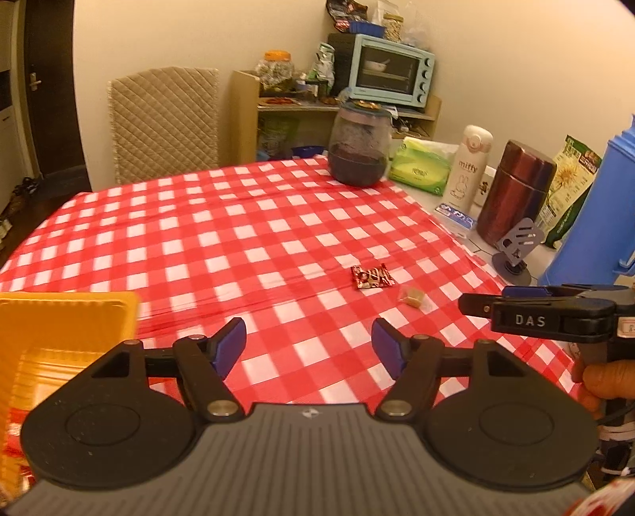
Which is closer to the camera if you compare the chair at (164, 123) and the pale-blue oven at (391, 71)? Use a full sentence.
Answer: The chair at (164, 123) and the pale-blue oven at (391, 71) differ in depth, and the closer of them is the chair.
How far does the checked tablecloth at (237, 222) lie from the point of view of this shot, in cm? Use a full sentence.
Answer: The range from the camera to the checked tablecloth at (237, 222) is 45.1 centimeters.
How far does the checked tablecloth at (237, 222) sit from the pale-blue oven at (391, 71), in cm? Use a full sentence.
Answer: The vector from the pale-blue oven at (391, 71) to the checked tablecloth at (237, 222) has a length of 114.8 centimeters.
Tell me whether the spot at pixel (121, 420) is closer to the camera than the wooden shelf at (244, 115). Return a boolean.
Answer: True
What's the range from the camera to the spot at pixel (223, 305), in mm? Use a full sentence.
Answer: The spot at pixel (223, 305) lies at roughly 322 millimeters from the camera.
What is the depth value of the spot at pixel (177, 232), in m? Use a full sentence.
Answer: Seen from the camera, the spot at pixel (177, 232) lies at a depth of 0.415 meters.
